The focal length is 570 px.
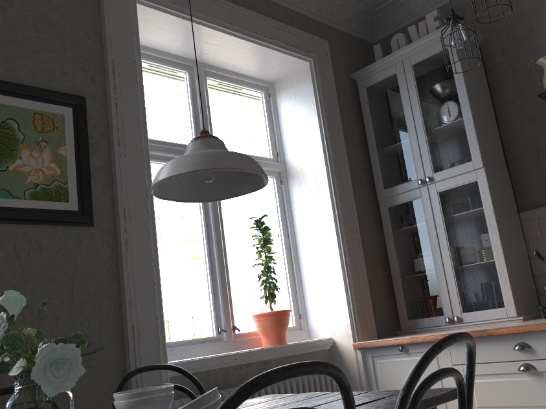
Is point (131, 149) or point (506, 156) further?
point (506, 156)

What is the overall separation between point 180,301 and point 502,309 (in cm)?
490

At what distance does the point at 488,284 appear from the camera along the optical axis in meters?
3.41

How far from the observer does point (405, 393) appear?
48.5 inches

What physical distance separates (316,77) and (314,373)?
3167 millimetres

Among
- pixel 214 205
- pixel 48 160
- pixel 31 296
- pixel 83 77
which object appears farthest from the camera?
pixel 214 205

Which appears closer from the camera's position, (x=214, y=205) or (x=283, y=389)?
(x=283, y=389)

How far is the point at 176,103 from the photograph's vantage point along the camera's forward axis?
827 centimetres

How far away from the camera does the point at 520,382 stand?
9.16 ft

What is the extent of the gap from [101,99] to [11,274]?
3.07 feet

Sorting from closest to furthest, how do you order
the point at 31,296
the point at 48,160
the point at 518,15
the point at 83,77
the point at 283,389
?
1. the point at 31,296
2. the point at 48,160
3. the point at 83,77
4. the point at 283,389
5. the point at 518,15

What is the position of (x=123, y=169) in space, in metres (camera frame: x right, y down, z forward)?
(-0.70, -0.16, 2.70)

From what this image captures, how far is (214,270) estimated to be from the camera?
3455 mm

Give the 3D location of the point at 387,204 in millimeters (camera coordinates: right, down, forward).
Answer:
(793, 2, 3956)

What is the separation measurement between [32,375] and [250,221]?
758cm

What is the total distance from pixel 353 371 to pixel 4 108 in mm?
2437

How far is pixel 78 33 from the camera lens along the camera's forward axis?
275cm

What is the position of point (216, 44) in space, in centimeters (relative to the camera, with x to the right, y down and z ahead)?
(-35, -100, 357)

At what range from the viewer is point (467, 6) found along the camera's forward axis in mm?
4051

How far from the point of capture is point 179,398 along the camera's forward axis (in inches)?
112

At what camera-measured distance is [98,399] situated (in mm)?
2375

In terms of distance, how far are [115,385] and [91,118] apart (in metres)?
1.21
